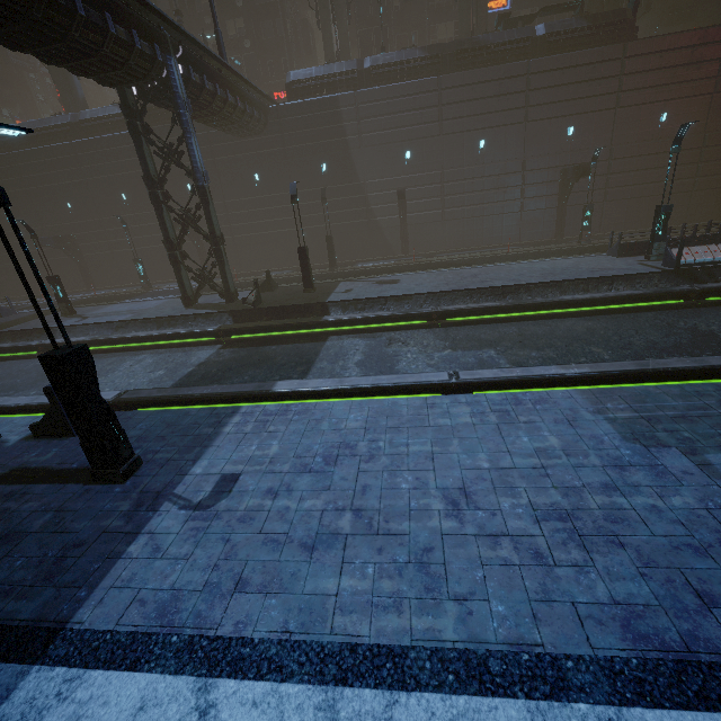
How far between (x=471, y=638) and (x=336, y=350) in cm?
1148

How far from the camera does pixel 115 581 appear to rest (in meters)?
4.62

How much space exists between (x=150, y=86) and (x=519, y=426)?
21.6 metres

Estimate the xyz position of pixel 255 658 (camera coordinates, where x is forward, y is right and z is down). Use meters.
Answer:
(3.62, -1.06, 2.99)

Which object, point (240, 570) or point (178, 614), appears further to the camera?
point (240, 570)

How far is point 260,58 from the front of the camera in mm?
35312

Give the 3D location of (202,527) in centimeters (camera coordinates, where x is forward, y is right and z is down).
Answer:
(528, -232, 245)

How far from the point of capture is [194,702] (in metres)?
3.34

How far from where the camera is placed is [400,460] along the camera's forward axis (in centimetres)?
614

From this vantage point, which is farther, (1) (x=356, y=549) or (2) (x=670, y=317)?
(2) (x=670, y=317)

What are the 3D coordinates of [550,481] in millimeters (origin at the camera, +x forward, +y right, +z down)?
(5305, 2793, 1782)

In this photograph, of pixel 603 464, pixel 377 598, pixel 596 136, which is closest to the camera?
pixel 377 598

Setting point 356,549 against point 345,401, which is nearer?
point 356,549

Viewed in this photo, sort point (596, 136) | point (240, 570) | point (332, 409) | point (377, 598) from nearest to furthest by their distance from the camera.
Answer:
point (377, 598), point (240, 570), point (332, 409), point (596, 136)

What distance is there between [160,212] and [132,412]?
45.3 feet

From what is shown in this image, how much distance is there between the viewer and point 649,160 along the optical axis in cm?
2603

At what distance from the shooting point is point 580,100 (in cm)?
2512

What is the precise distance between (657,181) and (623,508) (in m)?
32.3

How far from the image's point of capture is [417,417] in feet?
24.0

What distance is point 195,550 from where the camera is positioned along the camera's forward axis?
194 inches

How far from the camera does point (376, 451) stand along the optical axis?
6.45 metres

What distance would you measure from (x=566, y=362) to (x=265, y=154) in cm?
2772

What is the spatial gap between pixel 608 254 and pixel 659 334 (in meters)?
9.83
